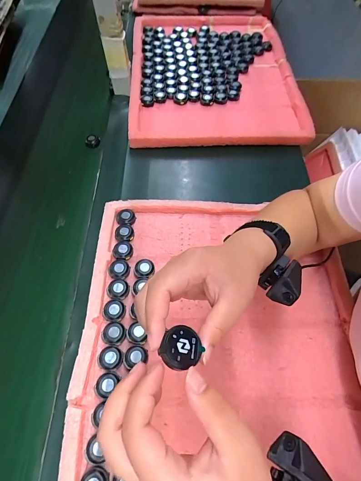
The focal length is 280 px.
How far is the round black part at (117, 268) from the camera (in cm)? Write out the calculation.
Edge pixels: (108, 269), (129, 269)
Real size ≈ 3.2 cm
Apparent size = 129 − 108 = 21 px
Distance from the camera = focal length × real size ÷ apparent size = 280 × 3.2 ÷ 21 = 42.7 cm
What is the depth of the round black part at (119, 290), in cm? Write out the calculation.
Edge pixels: (107, 290), (129, 290)
Real size ≈ 3.2 cm
Apparent size = 129 − 107 = 22 px
Distance from the camera = focal length × real size ÷ apparent size = 280 × 3.2 ÷ 22 = 40.7 cm
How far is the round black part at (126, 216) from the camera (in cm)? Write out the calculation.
Edge pixels: (116, 217), (136, 217)
Real size ≈ 3.3 cm
Apparent size = 136 − 116 = 20 px
Distance from the camera = focal length × real size ÷ apparent size = 280 × 3.3 ÷ 20 = 46.2 cm
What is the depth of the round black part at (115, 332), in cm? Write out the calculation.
Edge pixels: (102, 333), (125, 333)
Real size ≈ 3.1 cm
Apparent size = 125 − 102 = 23 px
Distance from the camera = focal length × real size ÷ apparent size = 280 × 3.1 ÷ 23 = 37.7 cm
